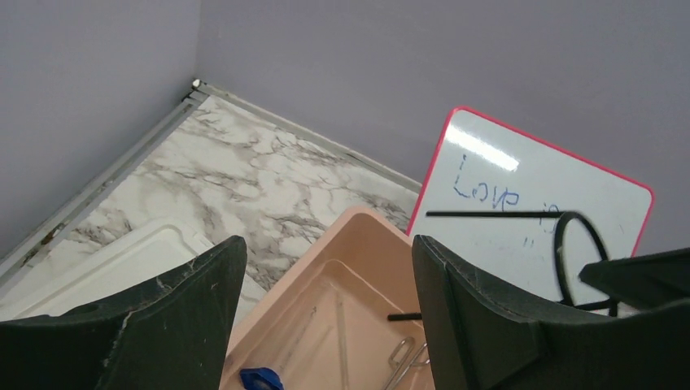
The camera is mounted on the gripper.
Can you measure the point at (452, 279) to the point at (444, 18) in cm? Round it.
56 centimetres.
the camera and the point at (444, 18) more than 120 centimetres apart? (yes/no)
No.
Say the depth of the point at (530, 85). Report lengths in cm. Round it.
59 centimetres.
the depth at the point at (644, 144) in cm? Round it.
62 centimetres.
